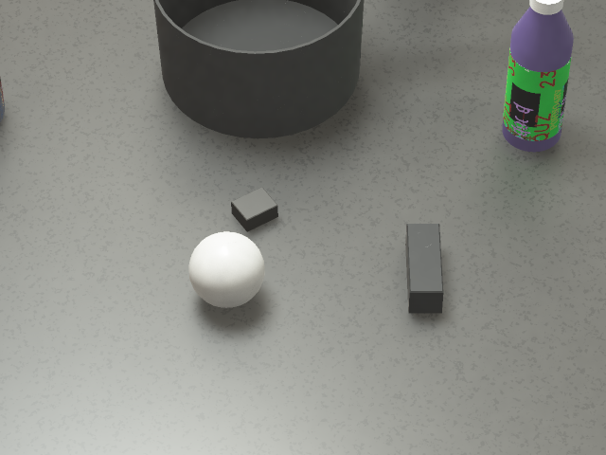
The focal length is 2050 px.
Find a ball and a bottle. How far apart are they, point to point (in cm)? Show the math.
Ball: at (226, 269), depth ≈ 176.8 cm
Bottle: at (538, 77), depth ≈ 186.2 cm
Offset across the image ≈ 32.8 cm
Depth offset = 186.2 - 176.8 = 9.4 cm
Distance = sqrt(offset across the image^2 + depth offset^2) = sqrt(32.8^2 + 9.4^2) = 34.1 cm
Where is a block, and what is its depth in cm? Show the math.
Pixel: (424, 268)
Edge pixels: (406, 269), (441, 267)
Span in the image = sqrt((441 - 406)^2 + (269 - 267)^2) = 35 px
True span ≈ 3.1 cm
Distance from the camera = focal length * true span / span in the image = 2050 * 3.1 / 35 = 181.6 cm
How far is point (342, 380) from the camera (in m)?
1.763
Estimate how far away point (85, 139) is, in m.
1.950
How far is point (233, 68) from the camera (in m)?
1.880
